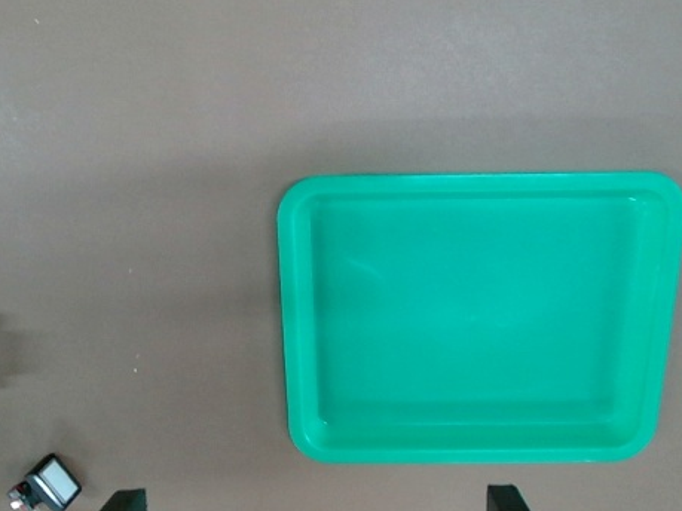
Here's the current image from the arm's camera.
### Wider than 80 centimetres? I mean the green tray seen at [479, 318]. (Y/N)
N

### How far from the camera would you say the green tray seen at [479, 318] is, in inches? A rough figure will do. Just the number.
20

